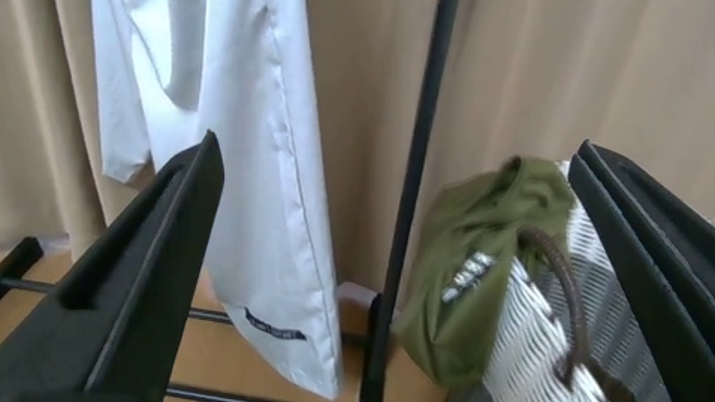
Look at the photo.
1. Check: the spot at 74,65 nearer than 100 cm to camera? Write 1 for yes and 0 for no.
1
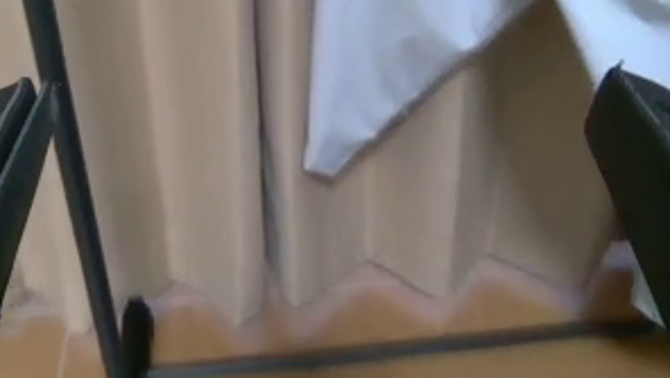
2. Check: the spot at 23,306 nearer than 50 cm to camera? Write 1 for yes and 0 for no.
0
